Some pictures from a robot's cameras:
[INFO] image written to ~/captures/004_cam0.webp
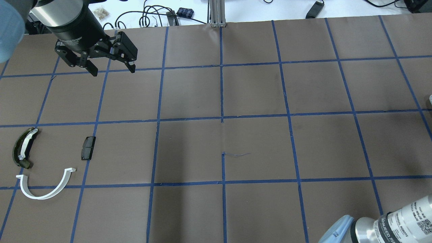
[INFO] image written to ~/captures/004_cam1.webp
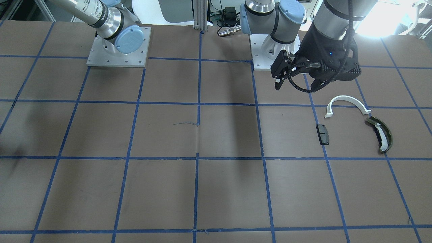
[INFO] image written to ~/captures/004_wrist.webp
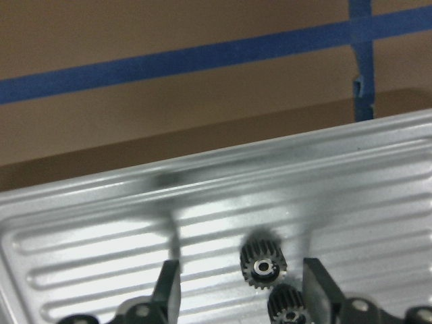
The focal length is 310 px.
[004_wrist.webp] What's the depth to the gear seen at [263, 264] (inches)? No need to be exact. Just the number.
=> 6
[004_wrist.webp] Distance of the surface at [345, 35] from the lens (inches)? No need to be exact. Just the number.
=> 5
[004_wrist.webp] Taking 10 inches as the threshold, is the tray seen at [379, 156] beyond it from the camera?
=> Nope.
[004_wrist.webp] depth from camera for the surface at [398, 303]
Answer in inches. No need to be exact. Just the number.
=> 7
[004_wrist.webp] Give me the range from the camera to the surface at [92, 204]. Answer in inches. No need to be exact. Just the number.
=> 6
